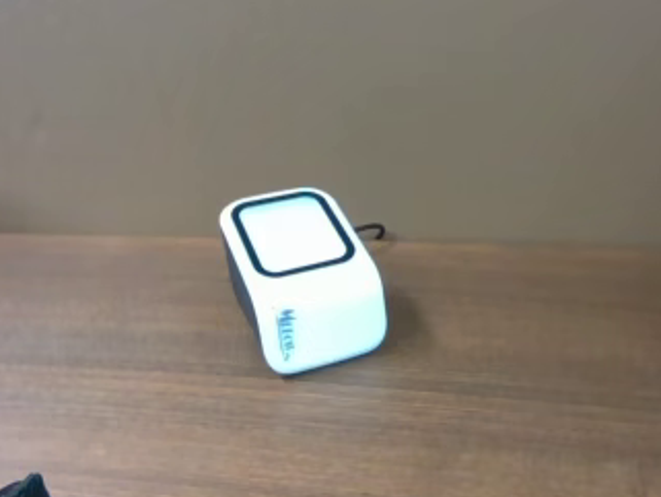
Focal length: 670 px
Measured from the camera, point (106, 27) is 0.615m away.
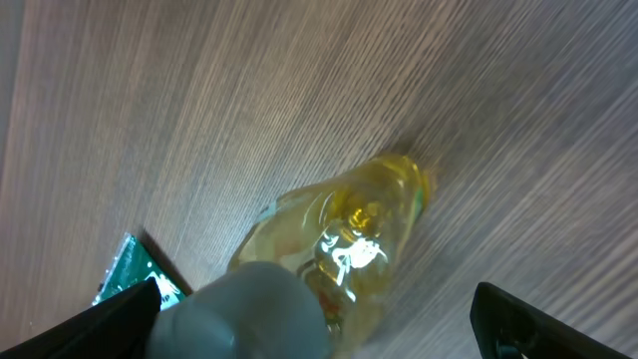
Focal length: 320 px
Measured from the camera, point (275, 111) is 0.226m away.
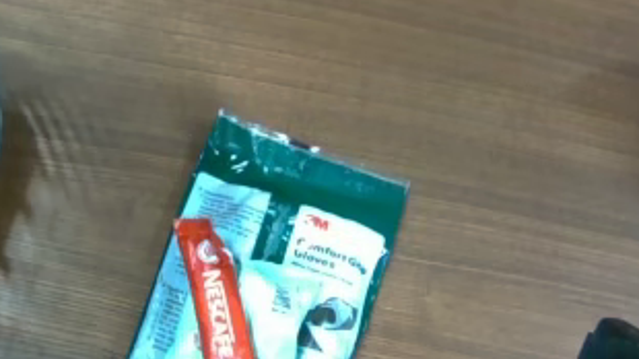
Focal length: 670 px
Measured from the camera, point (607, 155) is 0.525m away.
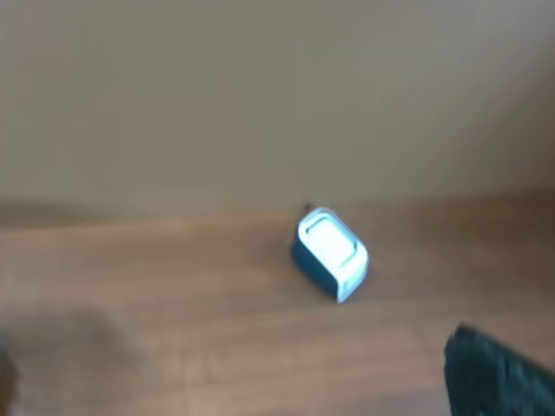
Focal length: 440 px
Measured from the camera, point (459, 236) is 0.905m away.
